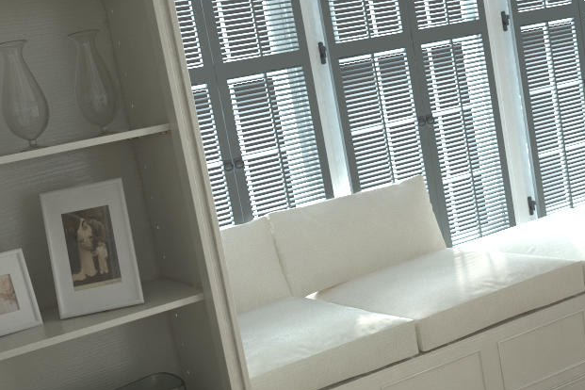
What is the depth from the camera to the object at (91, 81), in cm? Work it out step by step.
Opposite edges: (86, 30), (103, 134)
Actual span across the view ≈ 25.6 cm
Span in pixels = √((103 - 86)² + (134 - 30)²) = 105 px
Focal length ≈ 840 px
Depth = focal length · actual span / span in pixels = 840 · 25.6 / 105 = 204.8 cm
